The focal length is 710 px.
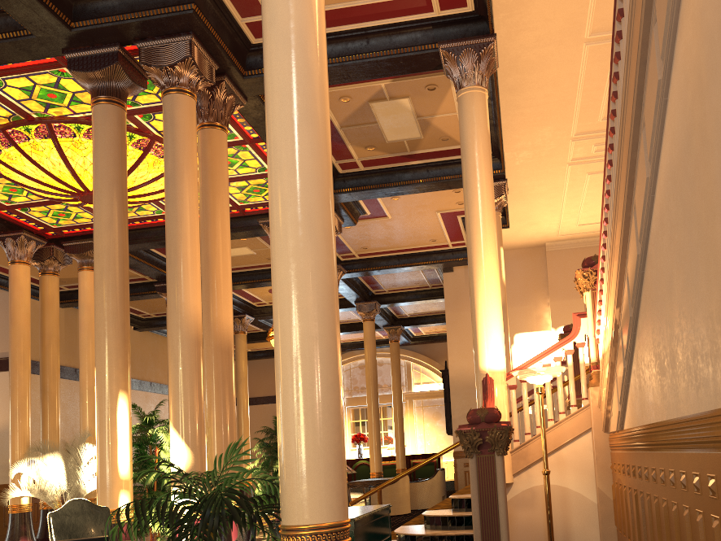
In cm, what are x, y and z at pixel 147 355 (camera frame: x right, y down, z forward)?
(-685, 283, 2374)

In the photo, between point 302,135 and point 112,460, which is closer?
point 302,135

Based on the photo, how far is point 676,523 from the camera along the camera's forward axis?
3.91 m

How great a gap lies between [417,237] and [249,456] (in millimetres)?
8853

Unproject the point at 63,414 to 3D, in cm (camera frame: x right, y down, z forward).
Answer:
(-773, 382, 1915)

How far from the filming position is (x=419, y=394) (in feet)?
93.7

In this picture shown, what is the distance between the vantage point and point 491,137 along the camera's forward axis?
37.8ft

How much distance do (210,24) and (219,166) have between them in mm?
1539

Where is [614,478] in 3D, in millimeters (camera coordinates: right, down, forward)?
(2616, 2098, 6782)

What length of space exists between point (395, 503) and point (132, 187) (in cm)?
821

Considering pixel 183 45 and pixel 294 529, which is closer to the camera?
pixel 294 529

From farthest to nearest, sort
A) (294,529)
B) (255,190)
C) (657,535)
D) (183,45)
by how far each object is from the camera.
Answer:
(255,190) → (183,45) → (657,535) → (294,529)

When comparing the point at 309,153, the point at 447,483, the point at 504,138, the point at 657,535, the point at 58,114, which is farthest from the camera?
the point at 447,483

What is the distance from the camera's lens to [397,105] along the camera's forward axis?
34.5ft

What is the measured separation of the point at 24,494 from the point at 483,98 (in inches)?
409

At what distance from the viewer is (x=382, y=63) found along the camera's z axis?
8.94 m

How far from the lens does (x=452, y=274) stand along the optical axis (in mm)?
18178

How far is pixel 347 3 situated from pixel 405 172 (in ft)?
14.7

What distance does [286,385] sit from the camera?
365 cm

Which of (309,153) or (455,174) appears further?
(455,174)

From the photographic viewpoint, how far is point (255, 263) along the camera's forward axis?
17.8 meters

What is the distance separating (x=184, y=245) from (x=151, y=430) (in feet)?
7.21

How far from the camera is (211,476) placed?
3850 mm
